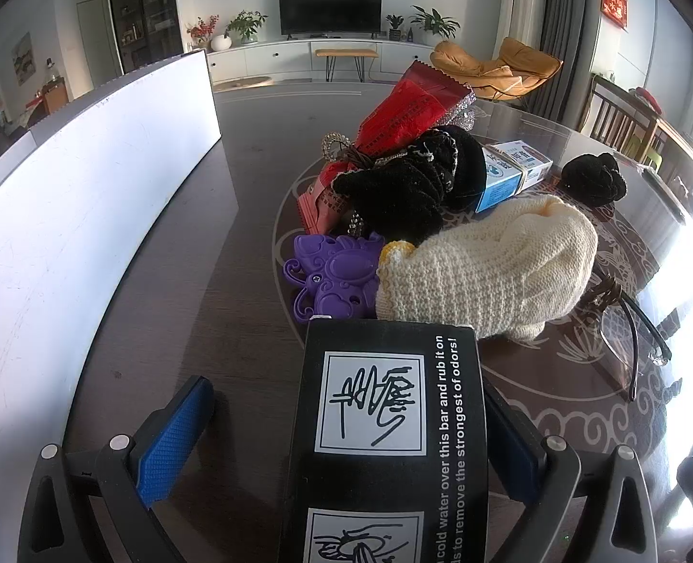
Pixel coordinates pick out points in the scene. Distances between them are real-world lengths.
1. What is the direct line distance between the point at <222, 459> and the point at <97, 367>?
90 mm
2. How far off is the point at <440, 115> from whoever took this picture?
132 mm
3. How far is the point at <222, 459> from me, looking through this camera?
92 mm
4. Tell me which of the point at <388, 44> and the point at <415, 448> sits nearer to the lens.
The point at <415, 448>
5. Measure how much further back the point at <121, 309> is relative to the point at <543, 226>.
34 mm
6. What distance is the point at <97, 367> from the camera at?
111 mm
